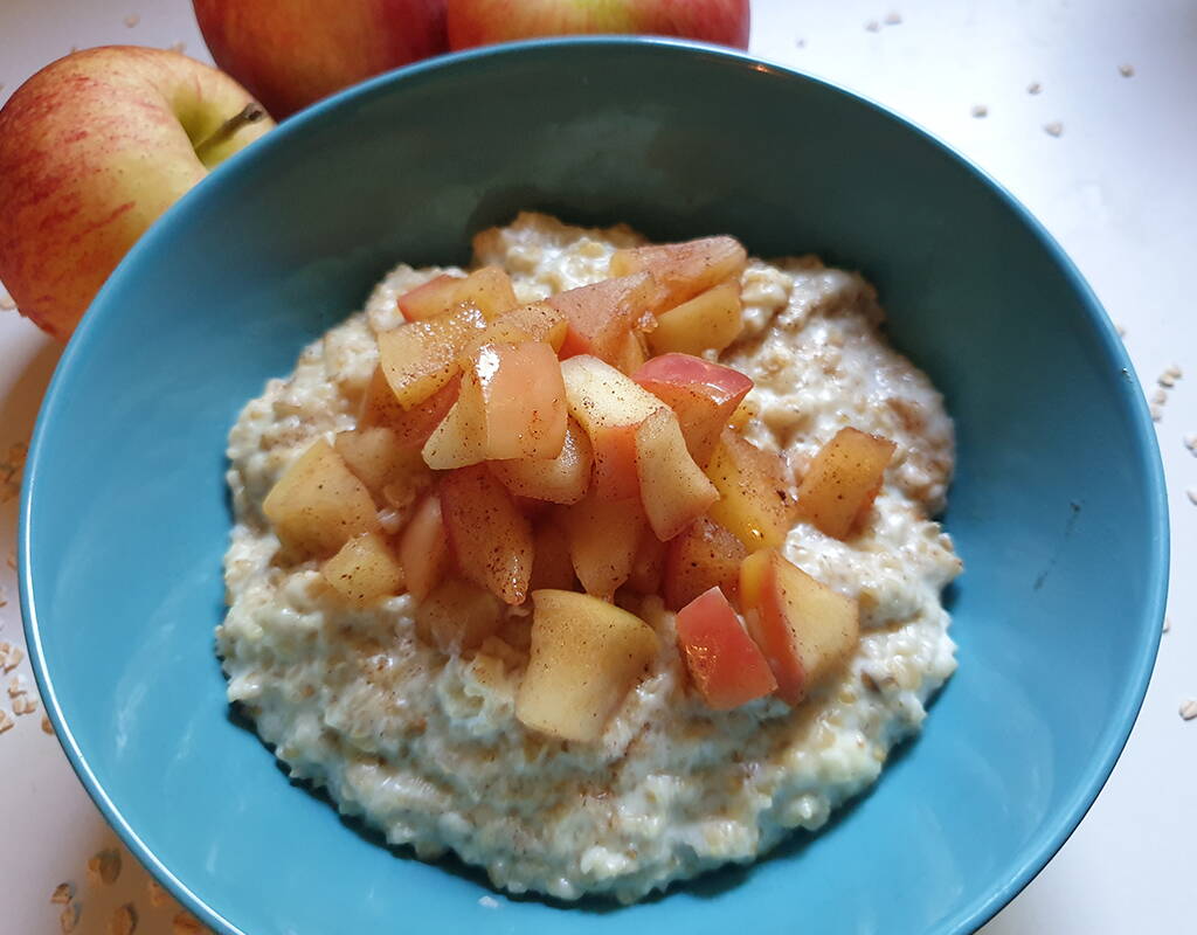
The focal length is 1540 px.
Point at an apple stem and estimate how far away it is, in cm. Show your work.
Pixel: (230, 129)
Edges: (196, 154), (261, 105)
Size in pixels = √((261 - 196)² + (154 - 105)²) = 81 px
Actual size ≈ 1.6 cm
Distance from the camera = focal length · actual size / size in pixels = 1540 · 1.6 / 81 = 30.4 cm
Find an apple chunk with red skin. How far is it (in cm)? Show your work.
Pixel: (796, 623)
Edges: (755, 552), (828, 677)
Size in pixels = √((828 - 755)² + (677 - 552)²) = 145 px
Actual size ≈ 2.4 cm
Distance from the camera = focal length · actual size / size in pixels = 1540 · 2.4 / 145 = 25.5 cm
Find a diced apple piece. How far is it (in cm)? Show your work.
Pixel: (581, 663)
Edges: (549, 735), (608, 603)
Size in pixels = √((608 - 549)² + (735 - 603)²) = 145 px
Actual size ≈ 2.3 cm
Distance from the camera = focal length · actual size / size in pixels = 1540 · 2.3 / 145 = 24.4 cm
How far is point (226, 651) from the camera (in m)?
0.270
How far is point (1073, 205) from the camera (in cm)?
34.8
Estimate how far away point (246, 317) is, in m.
0.292
